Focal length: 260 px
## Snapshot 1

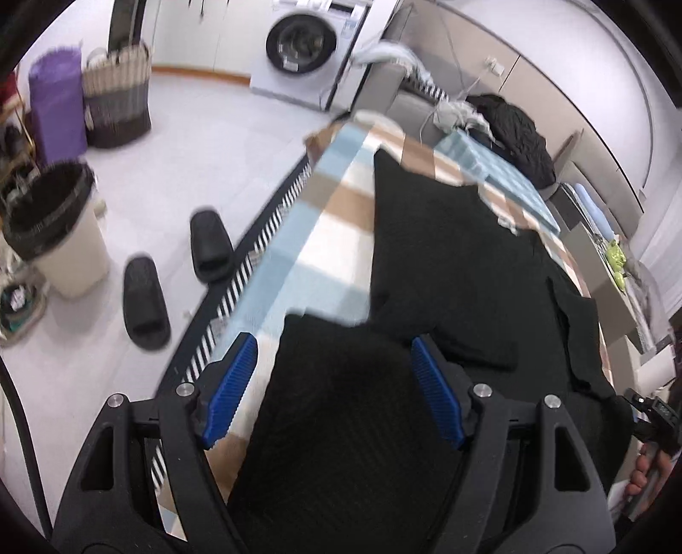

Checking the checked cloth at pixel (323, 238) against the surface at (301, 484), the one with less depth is the surface at (301, 484).
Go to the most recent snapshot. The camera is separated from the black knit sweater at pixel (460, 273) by 24.8 centimeters.
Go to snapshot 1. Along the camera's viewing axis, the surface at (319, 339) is 16.1 centimeters out.
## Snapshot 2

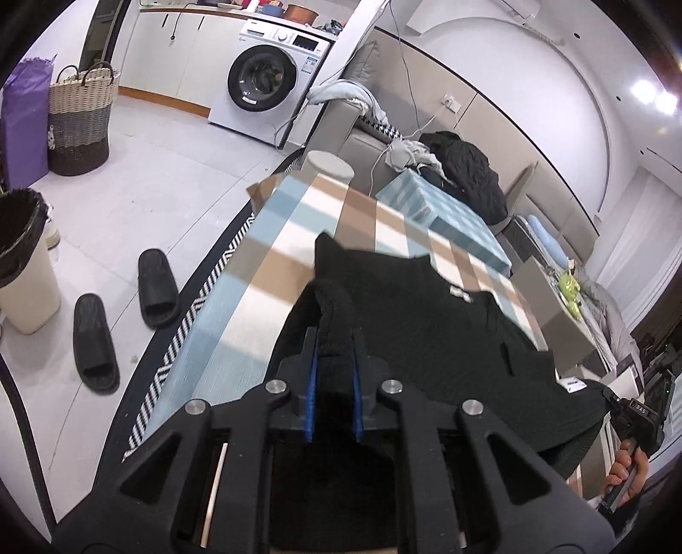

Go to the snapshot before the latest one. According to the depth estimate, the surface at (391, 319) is 18.7 centimeters from the camera.
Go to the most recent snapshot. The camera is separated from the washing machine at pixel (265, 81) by 147.6 centimeters.
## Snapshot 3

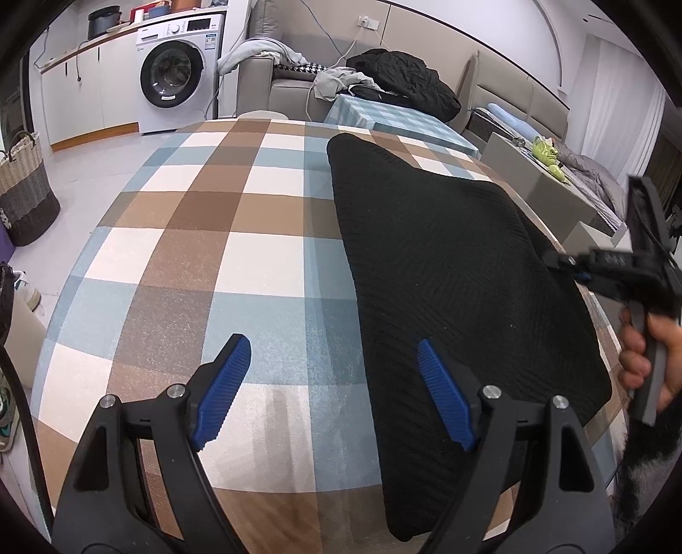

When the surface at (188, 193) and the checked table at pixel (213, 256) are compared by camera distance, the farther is the surface at (188, 193).
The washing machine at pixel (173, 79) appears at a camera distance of 122.4 centimeters.
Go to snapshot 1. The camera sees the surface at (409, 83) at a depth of 143.0 centimeters.
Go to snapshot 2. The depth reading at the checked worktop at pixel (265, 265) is 29.6 centimeters.
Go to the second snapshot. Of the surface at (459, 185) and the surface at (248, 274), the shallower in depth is the surface at (248, 274).
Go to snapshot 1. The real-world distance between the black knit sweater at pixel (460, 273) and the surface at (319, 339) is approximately 16.8 centimeters.
